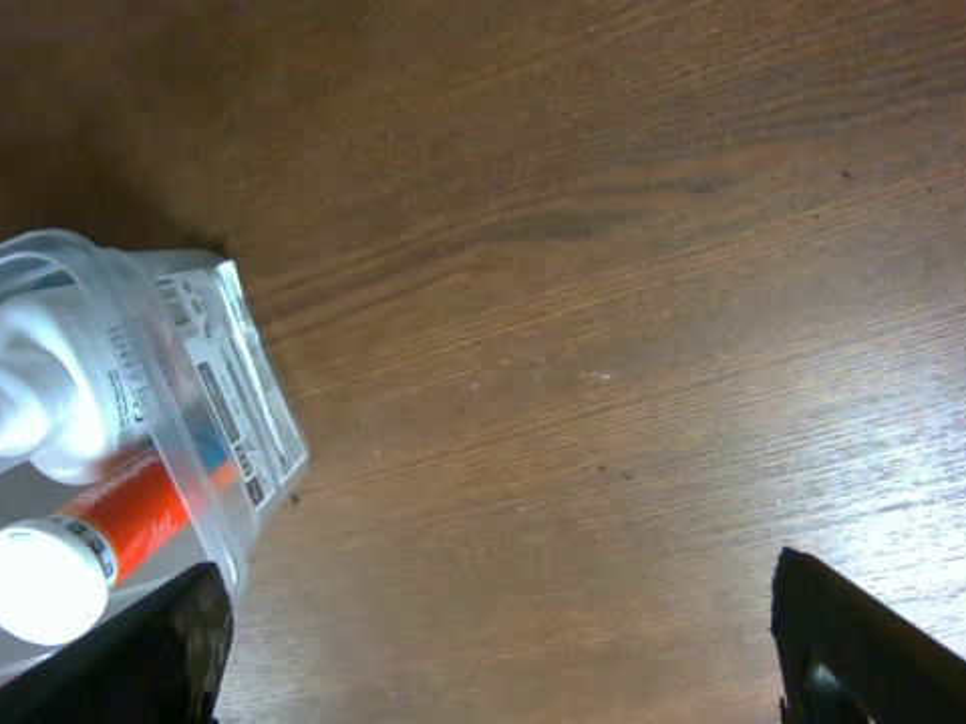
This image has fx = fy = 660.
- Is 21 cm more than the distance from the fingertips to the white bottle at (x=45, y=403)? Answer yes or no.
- yes
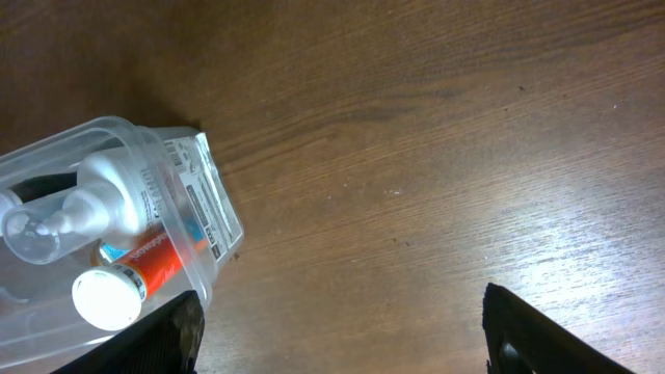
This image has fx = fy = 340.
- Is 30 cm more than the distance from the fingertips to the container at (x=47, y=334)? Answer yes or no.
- no
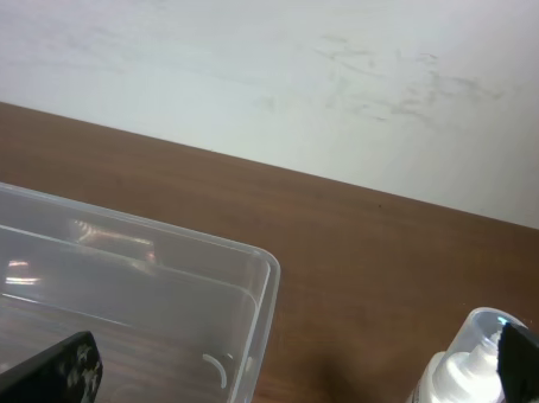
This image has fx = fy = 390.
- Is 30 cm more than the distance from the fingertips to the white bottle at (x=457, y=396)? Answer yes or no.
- yes
